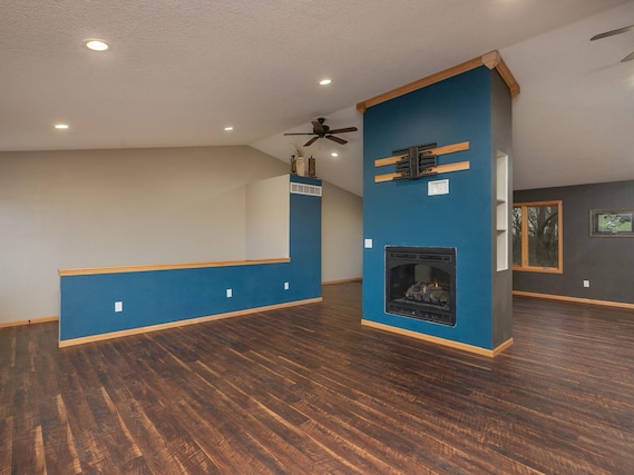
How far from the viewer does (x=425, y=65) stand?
11.9 ft

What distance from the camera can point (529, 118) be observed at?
472 cm

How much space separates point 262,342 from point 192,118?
314 cm

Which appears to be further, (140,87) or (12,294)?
(12,294)

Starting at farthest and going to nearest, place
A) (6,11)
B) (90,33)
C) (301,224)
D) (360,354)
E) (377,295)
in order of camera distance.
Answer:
1. (301,224)
2. (377,295)
3. (360,354)
4. (90,33)
5. (6,11)

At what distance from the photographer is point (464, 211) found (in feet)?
12.5

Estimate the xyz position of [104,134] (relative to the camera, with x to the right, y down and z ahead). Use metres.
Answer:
(-3.06, -1.49, 4.62)

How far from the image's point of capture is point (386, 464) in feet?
6.18

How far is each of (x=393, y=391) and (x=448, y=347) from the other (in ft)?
4.65

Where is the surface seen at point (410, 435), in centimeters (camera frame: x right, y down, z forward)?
(61, 129, 217)

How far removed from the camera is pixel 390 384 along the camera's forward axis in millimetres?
2910

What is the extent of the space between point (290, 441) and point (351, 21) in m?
3.05

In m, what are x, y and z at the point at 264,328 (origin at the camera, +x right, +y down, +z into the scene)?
(-0.75, 1.29, 4.63)

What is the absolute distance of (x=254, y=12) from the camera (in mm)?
2260

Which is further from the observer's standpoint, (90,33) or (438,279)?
(438,279)

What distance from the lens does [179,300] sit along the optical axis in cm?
479

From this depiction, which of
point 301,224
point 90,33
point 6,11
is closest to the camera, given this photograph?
point 6,11

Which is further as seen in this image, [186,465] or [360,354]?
[360,354]

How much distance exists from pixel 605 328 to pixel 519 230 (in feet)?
10.1

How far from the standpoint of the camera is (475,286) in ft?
12.3

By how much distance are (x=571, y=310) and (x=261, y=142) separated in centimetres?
667

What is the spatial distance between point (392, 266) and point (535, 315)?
2890 mm

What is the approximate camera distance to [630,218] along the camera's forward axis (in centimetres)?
617
